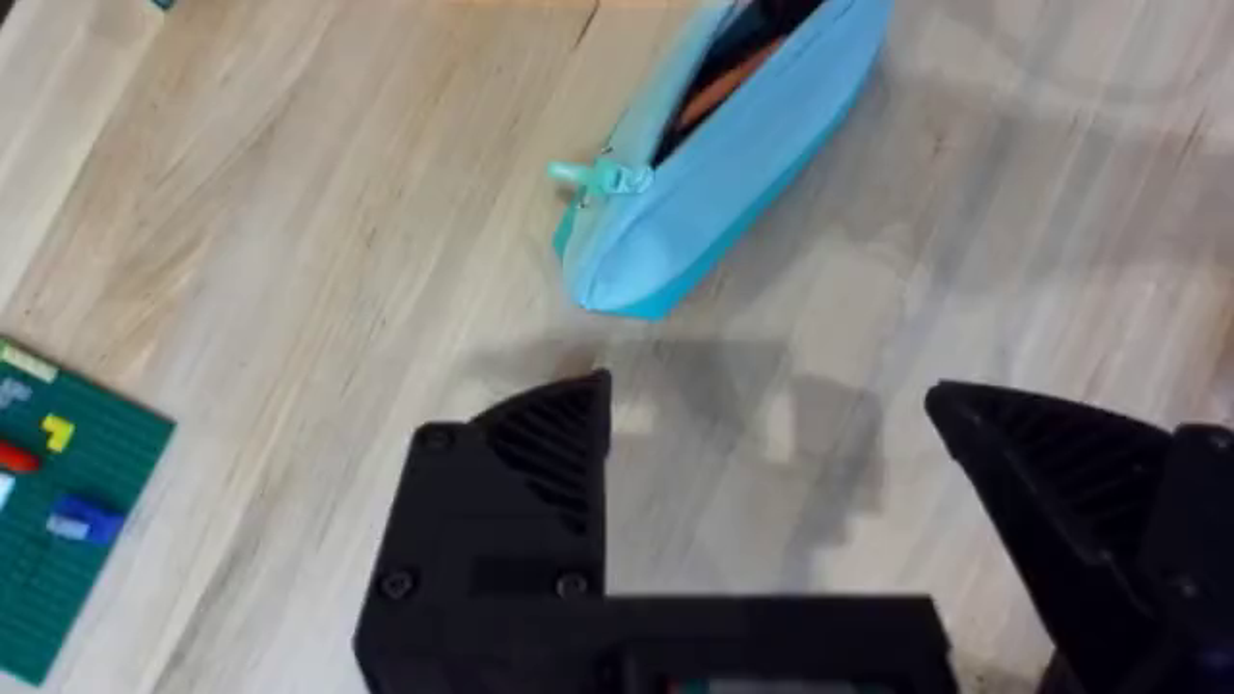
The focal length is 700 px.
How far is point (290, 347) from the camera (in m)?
0.39
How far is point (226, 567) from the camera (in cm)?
38.0
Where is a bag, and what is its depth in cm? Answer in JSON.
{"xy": [743, 164], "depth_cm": 32.4}
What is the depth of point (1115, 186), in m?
0.40
